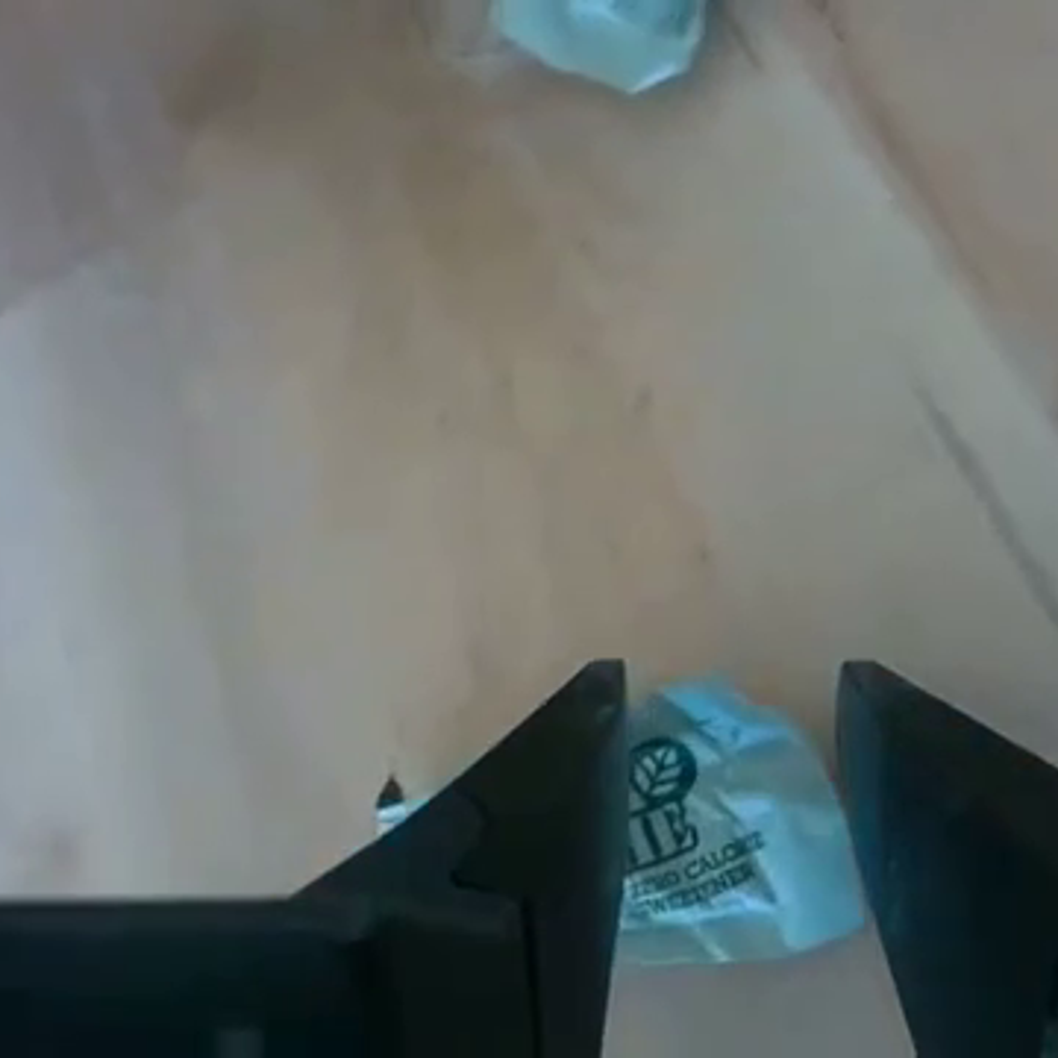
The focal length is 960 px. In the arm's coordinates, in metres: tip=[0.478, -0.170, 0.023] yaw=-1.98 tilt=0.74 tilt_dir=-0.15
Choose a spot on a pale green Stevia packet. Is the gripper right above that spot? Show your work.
Pale green Stevia packet: at (706, 847)
Spot straight below the gripper: (737, 703)
Offset right in the picture ~ -0.004 m
Offset up in the picture ~ -0.016 m
Picture right, in the arm's axes = (cos(yaw), sin(yaw)) = (cos(-1.98), sin(-1.98)) = (-0.398, -0.917)
Picture up, in the arm's axes = (-sin(yaw), cos(yaw)) = (0.917, -0.398)
Move = offset right * picture right + offset up * picture up = -0.004 * (-0.398, -0.917) + (-0.016) * (0.917, -0.398) = (-0.013, 0.010) m
Goal = tip + move = (0.478, -0.170) + (-0.013, 0.010) = (0.465, -0.160) m
Length of the move = sqrt((-0.013)**2 + 0.010**2) = 0.016 m
Lined up (within 0.02 m)? 0.016 < 0.02, so yes
